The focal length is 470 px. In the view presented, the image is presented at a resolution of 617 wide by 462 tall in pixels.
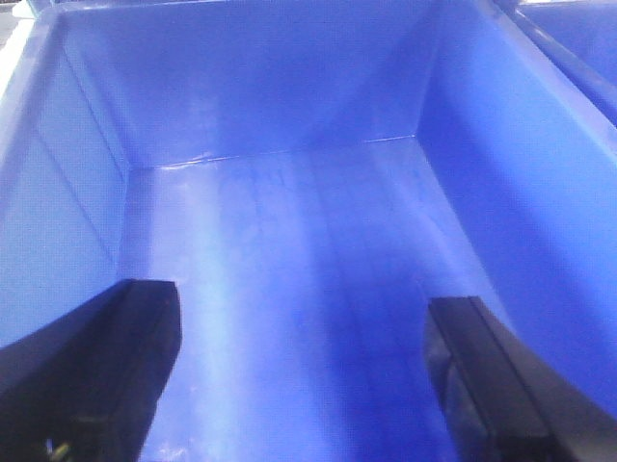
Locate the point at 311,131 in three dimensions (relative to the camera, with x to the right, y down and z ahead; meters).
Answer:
(0.016, -0.078, 0.481)

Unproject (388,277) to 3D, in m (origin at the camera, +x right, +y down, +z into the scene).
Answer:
(0.076, 0.058, 0.393)

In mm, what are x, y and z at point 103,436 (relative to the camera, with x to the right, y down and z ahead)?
(-29, 34, 72)

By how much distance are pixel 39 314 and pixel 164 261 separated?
0.147 m

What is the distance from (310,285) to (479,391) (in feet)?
1.024

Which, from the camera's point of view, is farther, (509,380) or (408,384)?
(408,384)

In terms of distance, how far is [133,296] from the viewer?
0.334ft

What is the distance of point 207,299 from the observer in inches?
15.01

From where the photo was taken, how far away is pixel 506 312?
1.197ft

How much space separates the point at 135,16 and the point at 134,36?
0.016 meters

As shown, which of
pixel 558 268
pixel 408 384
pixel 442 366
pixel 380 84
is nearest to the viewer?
pixel 442 366

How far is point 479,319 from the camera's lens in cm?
9.8

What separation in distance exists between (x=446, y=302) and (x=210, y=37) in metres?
0.355

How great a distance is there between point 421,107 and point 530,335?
0.243 metres

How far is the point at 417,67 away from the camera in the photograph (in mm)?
449

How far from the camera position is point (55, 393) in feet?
0.240

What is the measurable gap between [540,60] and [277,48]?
20.8 cm

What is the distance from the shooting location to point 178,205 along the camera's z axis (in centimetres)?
45.2

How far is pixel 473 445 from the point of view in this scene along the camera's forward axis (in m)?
0.077

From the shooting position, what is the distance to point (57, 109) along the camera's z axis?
1.093 ft

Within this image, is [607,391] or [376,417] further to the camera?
[376,417]

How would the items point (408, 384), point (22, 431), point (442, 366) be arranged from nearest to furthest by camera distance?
1. point (22, 431)
2. point (442, 366)
3. point (408, 384)

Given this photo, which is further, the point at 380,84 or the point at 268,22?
the point at 380,84
